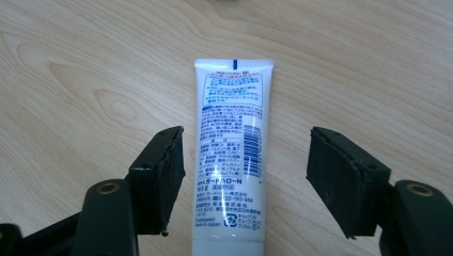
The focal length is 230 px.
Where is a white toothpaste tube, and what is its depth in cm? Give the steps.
Pixel: (230, 155)
Endpoints: (196, 157), (264, 158)
Apparent size = sqrt((264 - 196)^2 + (158 - 157)^2) = 68 px
Actual size: about 4.1 cm
Depth = focal length * actual size / apparent size = 230 * 4.1 / 68 = 13.9 cm
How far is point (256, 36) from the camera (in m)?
0.199
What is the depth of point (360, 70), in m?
0.181
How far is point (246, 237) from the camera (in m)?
0.113
